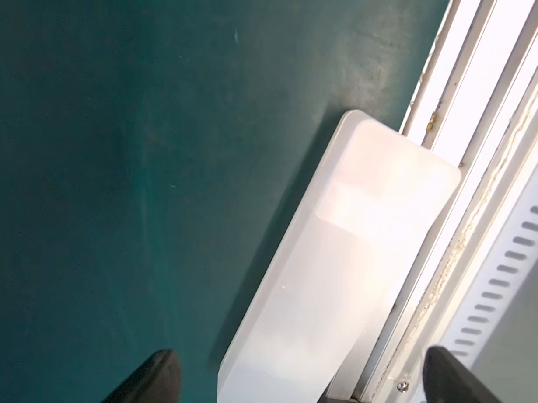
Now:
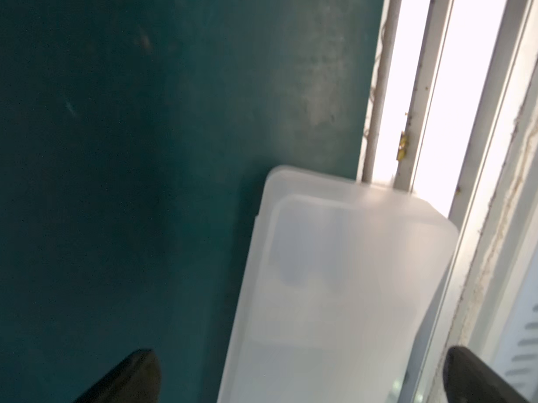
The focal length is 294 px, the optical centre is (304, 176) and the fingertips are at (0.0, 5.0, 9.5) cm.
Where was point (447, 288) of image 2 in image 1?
[439, 236]
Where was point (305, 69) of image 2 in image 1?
[385, 49]
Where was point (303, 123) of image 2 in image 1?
[375, 85]
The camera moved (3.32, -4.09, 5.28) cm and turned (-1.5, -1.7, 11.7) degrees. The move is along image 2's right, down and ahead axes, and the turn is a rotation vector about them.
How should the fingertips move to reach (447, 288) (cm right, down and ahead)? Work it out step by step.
In image 1: (439, 236)
Lens distortion: small
Without the rotation = (439, 236) rotated by (1.5, 1.7, -11.7) degrees = (458, 199)
Parallax in y = 199 - 288 = -89 px
Pixels from centre = 199 - 176 = 23 px
Depth = (focal length · move down - pixels from centre · move ahead) / parallax = (294 · (-4.09) - 23 · 5.28) / (-89) = (-1202.46 - 121.44) / (-89) = -1323.9 / (-89) = 14.9 cm
Right of the camera ≈ 7.2 cm
Down from the camera ≈ 5.3 cm
Offset = (right, down, depth) - fingertips = (7.2, 5.3, 14.9) - (0.0, 5.0, 9.5) = (7.2, 0.3, 5.4) cm
Would closing now pinch that exact spot? no
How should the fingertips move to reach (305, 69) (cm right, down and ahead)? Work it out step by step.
In image 1: (385, 49)
Lens distortion: small
Without the rotation = (385, 49) rotated by (1.5, 1.7, -11.7) degrees = (367, 24)
Parallax in x = 367 - 305 = 62 px
Pixels from centre = 367 - 304 = 63 px
Depth = (focal length · move right - pixels from centre · move ahead) / parallax = (294 · 3.32 - 63 · 5.28) / 62 = (976.08 - 332.64) / 62 = 643.44 / 62 = 10.4 cm
Right of the camera ≈ 0.1 cm
Down from the camera ≈ -3.6 cm
Offset = (right, down, depth) - fingertips = (0.1, -3.6, 10.4) - (0.0, 5.0, 9.5) = (0.1, -8.6, 0.9) cm
Would closing now pinch that exact spot? no
